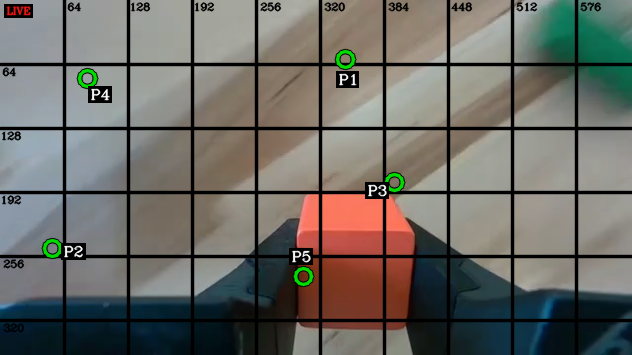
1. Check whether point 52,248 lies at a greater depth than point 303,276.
Yes.
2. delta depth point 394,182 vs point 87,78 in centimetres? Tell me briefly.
Close to 3.2 cm.
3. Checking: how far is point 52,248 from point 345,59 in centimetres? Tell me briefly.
~13.2 cm
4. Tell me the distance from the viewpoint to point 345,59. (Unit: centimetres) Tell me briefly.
Point 345,59 sits about 13.2 cm away.
